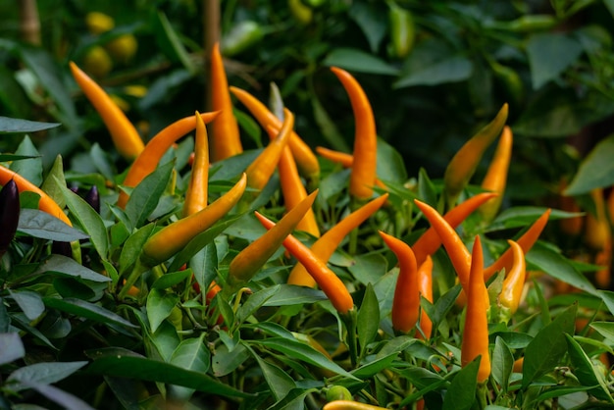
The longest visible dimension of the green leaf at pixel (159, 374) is 2.4 in.
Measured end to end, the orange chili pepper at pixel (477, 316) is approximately 2.4 in.
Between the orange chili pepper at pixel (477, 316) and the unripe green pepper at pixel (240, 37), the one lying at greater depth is the unripe green pepper.
